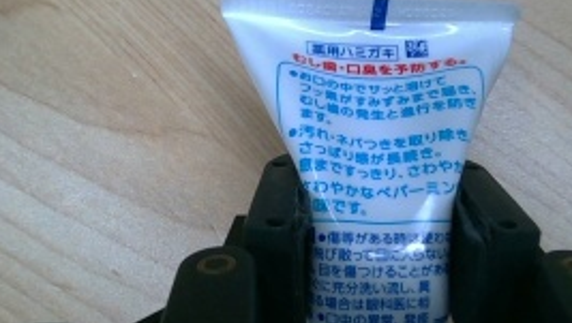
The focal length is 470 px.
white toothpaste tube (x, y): column 373, row 120
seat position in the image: Not in view
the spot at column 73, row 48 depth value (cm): 13.3
